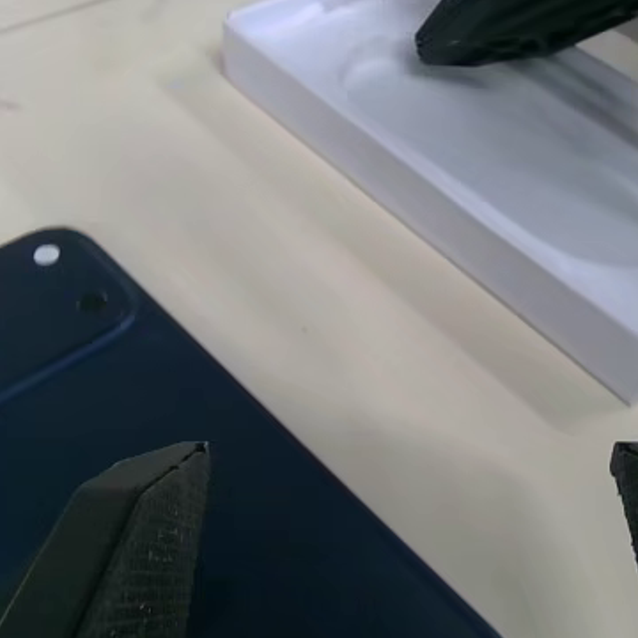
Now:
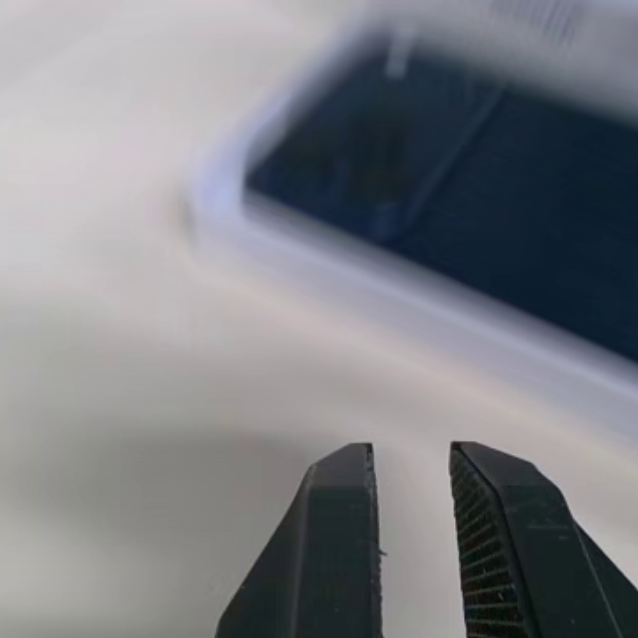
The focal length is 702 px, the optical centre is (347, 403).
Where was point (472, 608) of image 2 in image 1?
on the gripper
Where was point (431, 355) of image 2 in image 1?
[560, 183]
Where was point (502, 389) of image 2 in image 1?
[606, 212]
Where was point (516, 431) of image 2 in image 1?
[610, 236]
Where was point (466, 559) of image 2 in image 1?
on the gripper
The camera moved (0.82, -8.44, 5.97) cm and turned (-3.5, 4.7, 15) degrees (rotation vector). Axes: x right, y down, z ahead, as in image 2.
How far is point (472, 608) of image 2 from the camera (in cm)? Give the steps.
Match in image 1: it moves with the camera, so can't triangulate
Estimated depth ≈ 8.3 cm
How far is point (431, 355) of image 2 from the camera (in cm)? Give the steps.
Match in image 1: (560, 183)
Lens distortion: small
Without the rotation = (560, 183) rotated by (3.5, -4.7, -15) degrees = (434, 99)
Parallax in y = 99 − 355 = -256 px
Pixels from centre = 99 − 403 = -304 px
Depth = (focal length × move down − pixels from centre × move ahead) / parallax = (702 × (-8.44) − (-304) × 5.97) / (-256) = (-5924.88 − (-1814.88)) / (-256) = -4110 / (-256) = 16.1 cm
